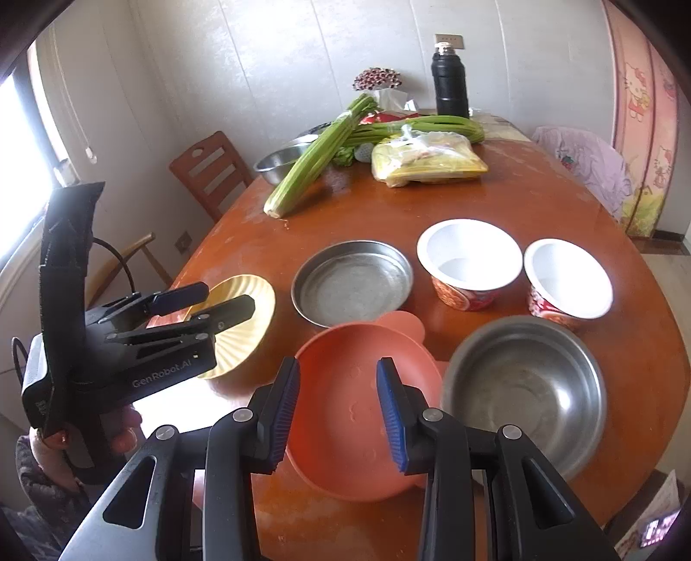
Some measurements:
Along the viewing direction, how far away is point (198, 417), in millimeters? Its depth is about 238 mm.
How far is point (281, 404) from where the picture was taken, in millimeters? 85 mm from the camera.
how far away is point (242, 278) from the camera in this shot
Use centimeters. Roughly 33.8 cm from the viewpoint.
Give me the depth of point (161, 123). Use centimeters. 91.1 cm or so.
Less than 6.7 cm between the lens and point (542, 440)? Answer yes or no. No
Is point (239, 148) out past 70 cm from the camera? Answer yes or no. Yes
